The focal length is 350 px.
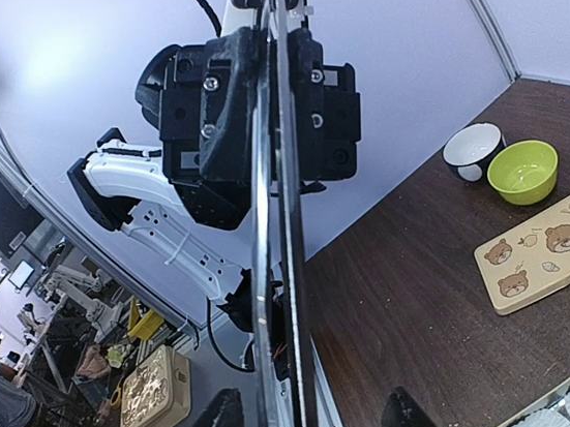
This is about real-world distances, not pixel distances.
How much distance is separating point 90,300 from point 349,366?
1.174 meters

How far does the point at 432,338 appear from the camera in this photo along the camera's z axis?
406 millimetres

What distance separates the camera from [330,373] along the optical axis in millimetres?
479

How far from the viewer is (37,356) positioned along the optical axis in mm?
2657

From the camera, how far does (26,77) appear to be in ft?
1.782

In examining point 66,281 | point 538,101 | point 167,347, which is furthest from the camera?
point 66,281

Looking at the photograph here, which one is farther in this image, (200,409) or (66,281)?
(66,281)

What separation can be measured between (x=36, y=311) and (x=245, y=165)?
440.9 cm

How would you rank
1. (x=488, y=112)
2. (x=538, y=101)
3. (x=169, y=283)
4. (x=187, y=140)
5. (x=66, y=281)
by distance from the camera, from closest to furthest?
(x=187, y=140)
(x=538, y=101)
(x=488, y=112)
(x=169, y=283)
(x=66, y=281)

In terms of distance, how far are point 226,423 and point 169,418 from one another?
665 millimetres

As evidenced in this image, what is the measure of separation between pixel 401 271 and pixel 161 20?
2.032 feet

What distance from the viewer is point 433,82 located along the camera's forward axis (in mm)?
693

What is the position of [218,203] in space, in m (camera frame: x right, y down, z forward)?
(-0.056, -0.009, 0.295)

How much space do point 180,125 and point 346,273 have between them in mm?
507

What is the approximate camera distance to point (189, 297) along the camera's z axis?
0.797 metres

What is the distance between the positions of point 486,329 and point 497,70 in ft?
2.178

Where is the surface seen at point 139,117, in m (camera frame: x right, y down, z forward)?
(-0.284, -0.186, 0.626)

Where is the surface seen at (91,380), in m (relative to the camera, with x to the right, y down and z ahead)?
(-1.792, 1.518, 2.636)

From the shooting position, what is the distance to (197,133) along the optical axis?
17.4cm

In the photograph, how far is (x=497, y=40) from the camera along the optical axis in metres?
0.655

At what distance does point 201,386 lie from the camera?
658 mm

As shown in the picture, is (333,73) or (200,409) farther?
(200,409)
